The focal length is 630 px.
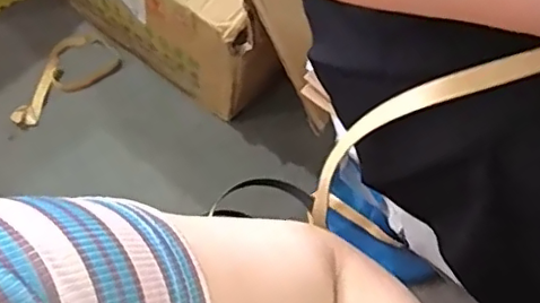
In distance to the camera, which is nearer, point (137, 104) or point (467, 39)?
point (467, 39)

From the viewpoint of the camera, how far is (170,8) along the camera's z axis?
0.815m

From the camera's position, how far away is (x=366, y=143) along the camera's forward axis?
48.7cm

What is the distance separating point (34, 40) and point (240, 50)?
1.396 ft

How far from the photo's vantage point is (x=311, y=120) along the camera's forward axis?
0.776m

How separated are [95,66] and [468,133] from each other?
2.220 ft

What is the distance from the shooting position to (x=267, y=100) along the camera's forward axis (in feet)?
3.180

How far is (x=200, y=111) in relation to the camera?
3.148 feet

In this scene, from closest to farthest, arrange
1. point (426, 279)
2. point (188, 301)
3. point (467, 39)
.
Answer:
point (188, 301) → point (467, 39) → point (426, 279)

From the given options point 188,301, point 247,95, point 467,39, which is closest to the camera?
point 188,301

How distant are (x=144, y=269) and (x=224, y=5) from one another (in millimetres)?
623

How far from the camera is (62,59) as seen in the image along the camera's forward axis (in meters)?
0.974

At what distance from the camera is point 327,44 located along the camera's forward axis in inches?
20.14

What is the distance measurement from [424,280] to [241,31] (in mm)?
403

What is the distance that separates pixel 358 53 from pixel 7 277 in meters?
0.369

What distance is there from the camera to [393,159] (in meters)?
0.483

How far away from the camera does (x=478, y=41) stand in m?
0.441

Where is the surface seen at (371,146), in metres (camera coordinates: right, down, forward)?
(0.077, -0.004, 0.488)

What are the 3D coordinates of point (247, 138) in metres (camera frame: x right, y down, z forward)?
(-0.033, -0.020, 0.921)

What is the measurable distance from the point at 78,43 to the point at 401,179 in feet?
2.211

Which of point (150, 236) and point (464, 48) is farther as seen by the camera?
point (464, 48)

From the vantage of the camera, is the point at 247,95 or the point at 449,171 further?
the point at 247,95

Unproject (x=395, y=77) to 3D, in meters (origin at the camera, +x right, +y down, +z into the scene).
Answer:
(0.093, -0.055, 0.467)
